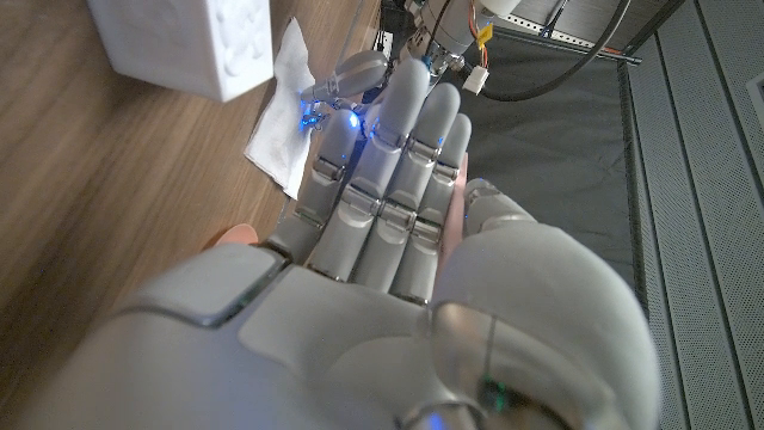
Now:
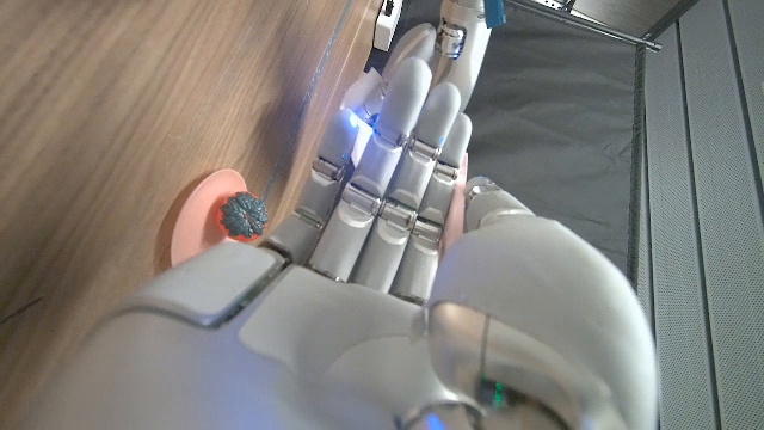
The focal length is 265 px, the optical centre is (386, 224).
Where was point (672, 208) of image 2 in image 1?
[675, 211]
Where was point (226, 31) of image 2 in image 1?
[237, 106]
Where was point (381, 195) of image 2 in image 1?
moved
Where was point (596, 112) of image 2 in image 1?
[585, 127]
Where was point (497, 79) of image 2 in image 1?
[488, 104]
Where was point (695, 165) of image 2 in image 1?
[692, 167]
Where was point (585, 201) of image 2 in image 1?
[584, 213]
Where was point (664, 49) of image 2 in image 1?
[645, 61]
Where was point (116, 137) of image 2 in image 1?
[148, 216]
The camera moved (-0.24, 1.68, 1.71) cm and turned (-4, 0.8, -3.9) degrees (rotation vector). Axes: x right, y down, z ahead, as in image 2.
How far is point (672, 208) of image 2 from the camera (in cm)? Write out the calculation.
In image 1: (675, 211)
Lens distortion: small
Corrected for the turn = (675, 211) rotated by (4, -0.8, 3.9) degrees = (669, 212)
Shift in y = 212 - 208 = 4 px, too small to triangulate
Depth ~ 126.1 cm
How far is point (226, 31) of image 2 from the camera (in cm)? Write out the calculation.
In image 1: (237, 106)
Lens distortion: small, but non-square pixels can throw off triangulation
Depth ~ 19.8 cm
